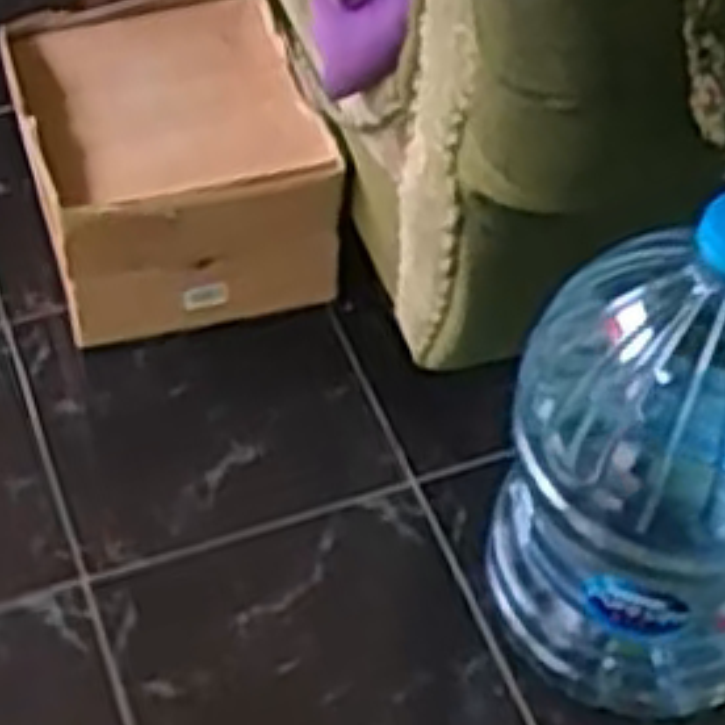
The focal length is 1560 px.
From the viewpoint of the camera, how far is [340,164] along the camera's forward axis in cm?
141.1

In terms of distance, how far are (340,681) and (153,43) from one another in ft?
2.231

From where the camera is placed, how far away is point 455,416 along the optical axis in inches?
57.61

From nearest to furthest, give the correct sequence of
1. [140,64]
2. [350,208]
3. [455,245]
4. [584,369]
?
[584,369] < [455,245] < [350,208] < [140,64]

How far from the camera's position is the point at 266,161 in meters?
1.448

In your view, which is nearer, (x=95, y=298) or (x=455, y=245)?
(x=455, y=245)

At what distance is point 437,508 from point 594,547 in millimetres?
352

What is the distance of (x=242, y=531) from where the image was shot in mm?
1408

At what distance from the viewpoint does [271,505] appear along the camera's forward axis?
56.00 inches

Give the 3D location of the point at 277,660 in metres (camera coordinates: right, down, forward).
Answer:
(-0.072, 0.250, 1.321)

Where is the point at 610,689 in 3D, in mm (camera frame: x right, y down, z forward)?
(199, 262, 1272)

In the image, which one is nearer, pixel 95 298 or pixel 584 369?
pixel 584 369

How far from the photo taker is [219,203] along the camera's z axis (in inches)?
56.12

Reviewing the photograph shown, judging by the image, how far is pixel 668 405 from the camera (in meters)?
1.067

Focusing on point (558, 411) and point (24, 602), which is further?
point (24, 602)

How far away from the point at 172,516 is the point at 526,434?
0.423 m

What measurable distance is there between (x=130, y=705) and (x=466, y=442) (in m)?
0.393

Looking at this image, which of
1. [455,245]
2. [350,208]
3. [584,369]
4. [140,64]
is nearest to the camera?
[584,369]

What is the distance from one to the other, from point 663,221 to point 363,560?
43.8 centimetres

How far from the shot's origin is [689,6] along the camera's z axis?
97.4cm

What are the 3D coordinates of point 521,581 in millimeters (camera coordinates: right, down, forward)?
(137, 189, 1360)

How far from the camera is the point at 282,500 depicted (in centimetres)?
142.3

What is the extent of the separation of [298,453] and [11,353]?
0.311 meters
